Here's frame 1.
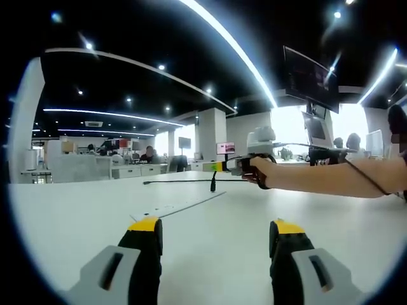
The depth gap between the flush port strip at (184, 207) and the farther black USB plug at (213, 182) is 0.13 meters.
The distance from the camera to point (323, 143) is 0.68 meters.
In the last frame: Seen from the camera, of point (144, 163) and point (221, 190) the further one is point (144, 163).
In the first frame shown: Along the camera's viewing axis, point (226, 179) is 0.70 meters out.
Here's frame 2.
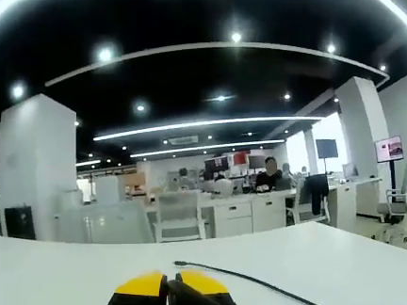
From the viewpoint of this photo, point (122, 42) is 2.24 meters away.
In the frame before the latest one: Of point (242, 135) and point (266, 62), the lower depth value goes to point (266, 62).
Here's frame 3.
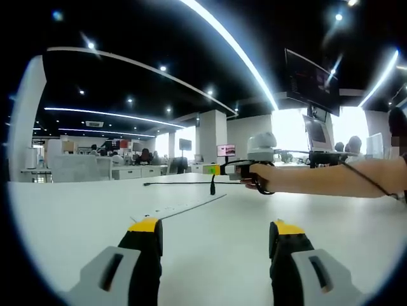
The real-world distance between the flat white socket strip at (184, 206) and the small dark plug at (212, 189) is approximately 0.13 meters.
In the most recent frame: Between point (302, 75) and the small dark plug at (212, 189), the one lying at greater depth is point (302, 75).
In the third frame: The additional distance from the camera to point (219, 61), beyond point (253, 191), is 1.90 meters.
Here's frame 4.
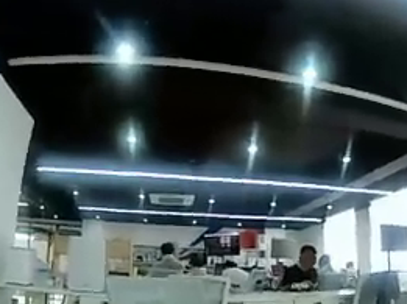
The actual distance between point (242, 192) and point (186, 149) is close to 1.69 meters.
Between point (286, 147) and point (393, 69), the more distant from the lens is point (286, 147).
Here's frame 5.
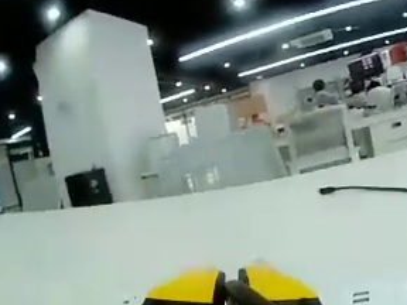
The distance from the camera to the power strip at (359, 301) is 0.20 meters.
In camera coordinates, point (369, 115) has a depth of 2.37 meters.
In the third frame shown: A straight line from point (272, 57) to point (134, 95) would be 3.88 meters long.
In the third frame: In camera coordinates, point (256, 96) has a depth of 3.90 meters.
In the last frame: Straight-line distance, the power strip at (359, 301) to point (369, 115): 2.61 meters.
